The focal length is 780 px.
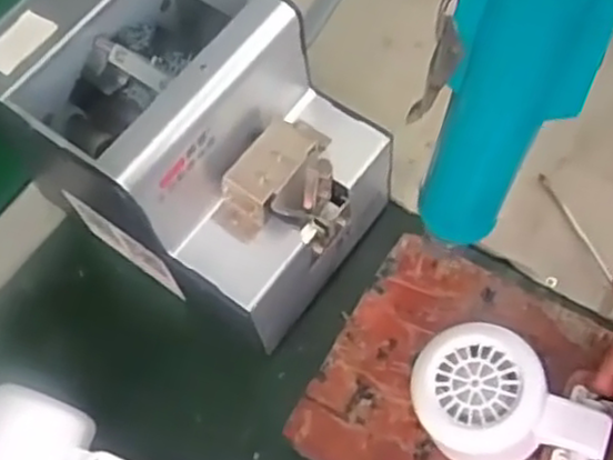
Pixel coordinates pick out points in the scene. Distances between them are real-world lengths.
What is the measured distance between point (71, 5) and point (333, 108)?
146 millimetres

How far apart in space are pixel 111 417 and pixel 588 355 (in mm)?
257

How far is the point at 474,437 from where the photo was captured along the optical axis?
13.07 inches

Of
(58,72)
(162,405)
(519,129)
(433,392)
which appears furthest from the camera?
(162,405)

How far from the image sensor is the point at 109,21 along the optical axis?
402 millimetres

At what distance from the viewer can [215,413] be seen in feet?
1.453

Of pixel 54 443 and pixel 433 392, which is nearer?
pixel 433 392

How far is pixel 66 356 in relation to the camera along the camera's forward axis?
1.509 ft

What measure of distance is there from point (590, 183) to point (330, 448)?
227mm

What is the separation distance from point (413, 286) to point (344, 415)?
0.255 feet

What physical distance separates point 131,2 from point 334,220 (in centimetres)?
15.4

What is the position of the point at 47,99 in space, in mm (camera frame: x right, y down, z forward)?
(-131, -66, 395)

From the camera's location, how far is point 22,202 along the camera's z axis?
50.6 centimetres

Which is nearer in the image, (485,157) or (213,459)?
(485,157)

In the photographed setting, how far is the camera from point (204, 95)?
1.176ft

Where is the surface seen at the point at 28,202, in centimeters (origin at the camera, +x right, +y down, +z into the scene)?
(-17.9, -1.8, 50.6)

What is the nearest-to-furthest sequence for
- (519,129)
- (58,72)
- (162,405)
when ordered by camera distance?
(519,129) → (58,72) → (162,405)

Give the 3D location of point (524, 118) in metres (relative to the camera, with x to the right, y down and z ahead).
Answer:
(0.073, -0.037, 0.263)

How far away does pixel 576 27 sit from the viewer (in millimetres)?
220

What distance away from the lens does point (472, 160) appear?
0.291m

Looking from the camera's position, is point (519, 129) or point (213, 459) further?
point (213, 459)

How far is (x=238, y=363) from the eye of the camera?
457mm

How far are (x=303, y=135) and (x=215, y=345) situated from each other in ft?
0.460
